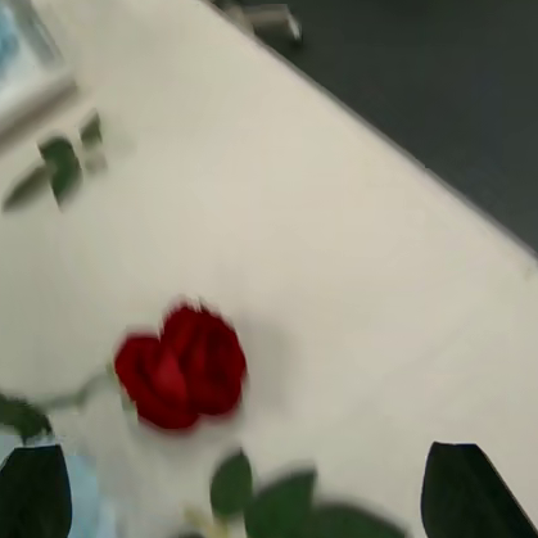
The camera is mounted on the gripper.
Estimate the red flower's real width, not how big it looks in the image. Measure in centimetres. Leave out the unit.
8.6
